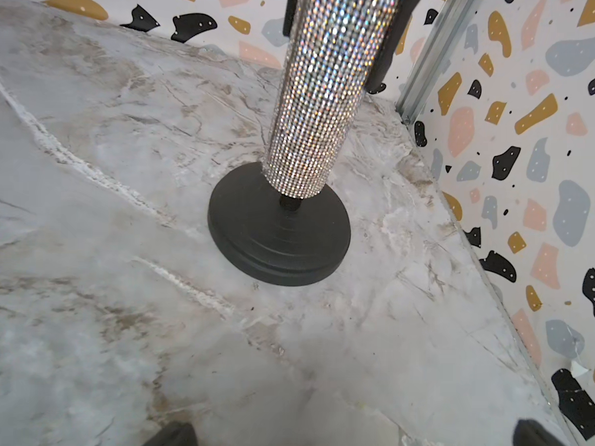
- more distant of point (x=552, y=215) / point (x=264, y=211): point (x=552, y=215)
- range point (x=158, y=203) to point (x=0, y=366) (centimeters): 12.0
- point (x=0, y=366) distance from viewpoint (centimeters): 17.7
